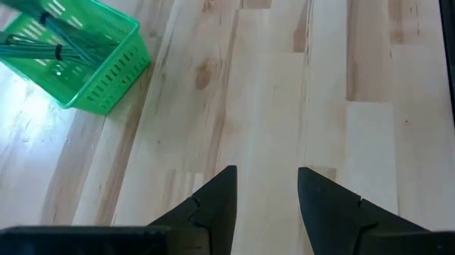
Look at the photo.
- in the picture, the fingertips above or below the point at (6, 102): Below.
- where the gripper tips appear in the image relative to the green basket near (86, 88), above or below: Below.
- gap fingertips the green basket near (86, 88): 0.213 meters.
